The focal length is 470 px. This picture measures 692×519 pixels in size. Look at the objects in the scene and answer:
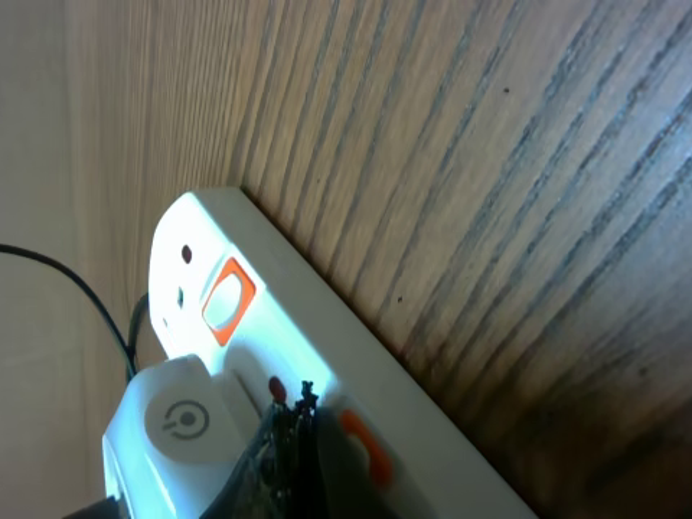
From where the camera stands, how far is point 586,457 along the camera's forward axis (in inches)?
3.36

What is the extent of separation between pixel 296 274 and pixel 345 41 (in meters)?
0.061

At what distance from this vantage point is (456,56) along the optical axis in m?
0.093

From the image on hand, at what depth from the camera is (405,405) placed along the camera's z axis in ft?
0.342

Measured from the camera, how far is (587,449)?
3.34 inches

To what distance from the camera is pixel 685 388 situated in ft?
0.239

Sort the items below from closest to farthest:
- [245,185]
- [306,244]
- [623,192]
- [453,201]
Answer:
[623,192], [453,201], [306,244], [245,185]

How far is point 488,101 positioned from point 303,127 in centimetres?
5.7

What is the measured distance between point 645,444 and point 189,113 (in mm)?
180

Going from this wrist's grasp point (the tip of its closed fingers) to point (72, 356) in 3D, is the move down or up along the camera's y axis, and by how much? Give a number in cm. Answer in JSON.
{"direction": "down", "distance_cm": 7.9}

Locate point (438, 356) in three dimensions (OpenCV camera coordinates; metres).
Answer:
(0.021, 0.022, 0.107)

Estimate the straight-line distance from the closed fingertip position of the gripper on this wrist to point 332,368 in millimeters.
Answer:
16

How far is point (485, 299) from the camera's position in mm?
96

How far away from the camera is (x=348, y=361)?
0.109 metres

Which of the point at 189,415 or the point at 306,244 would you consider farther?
the point at 306,244

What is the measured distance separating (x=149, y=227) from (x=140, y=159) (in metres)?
0.036

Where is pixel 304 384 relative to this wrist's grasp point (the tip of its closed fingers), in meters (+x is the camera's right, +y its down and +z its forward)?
(-0.002, -0.006, 0.012)

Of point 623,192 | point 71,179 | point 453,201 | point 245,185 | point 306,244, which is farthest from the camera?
point 71,179

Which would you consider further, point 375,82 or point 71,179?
point 71,179

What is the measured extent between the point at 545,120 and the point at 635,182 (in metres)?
0.018

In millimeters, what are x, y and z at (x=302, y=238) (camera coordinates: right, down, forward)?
(-13, -6, 139)

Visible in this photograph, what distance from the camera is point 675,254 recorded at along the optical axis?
2.81 inches

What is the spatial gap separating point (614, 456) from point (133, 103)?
0.246 metres

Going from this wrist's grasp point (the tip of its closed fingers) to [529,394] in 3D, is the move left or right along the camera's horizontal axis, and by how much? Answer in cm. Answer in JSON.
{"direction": "right", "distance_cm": 4.2}

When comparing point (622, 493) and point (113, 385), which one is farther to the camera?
point (113, 385)

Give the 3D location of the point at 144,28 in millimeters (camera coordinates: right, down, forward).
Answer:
(-93, -107, 208)

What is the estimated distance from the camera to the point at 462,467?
96mm
